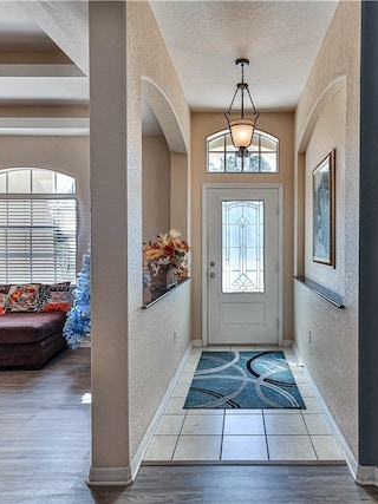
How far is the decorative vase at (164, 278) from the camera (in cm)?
380.5
